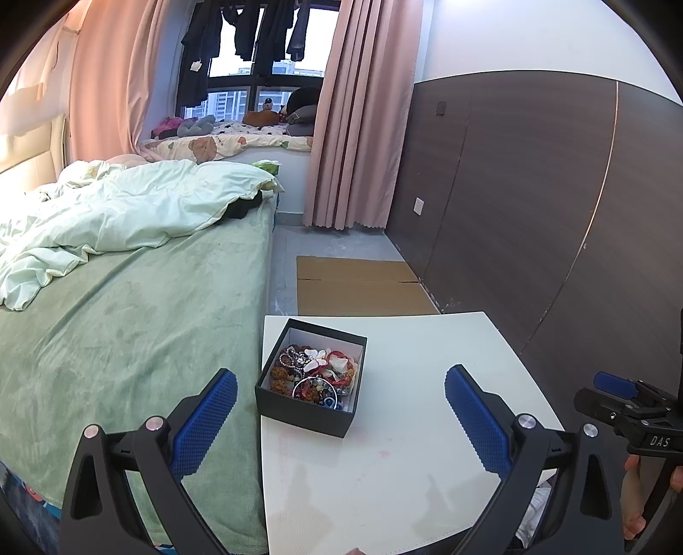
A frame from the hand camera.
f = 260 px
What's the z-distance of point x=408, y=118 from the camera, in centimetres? ~150.0 centimetres
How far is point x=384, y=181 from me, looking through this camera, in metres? ~1.683 metres
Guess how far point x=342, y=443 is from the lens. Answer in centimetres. ~26.7 centimetres
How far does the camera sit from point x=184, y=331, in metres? ~0.358 metres
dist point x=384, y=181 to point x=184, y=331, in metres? ~1.653 metres
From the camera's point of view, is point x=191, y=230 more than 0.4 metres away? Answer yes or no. Yes
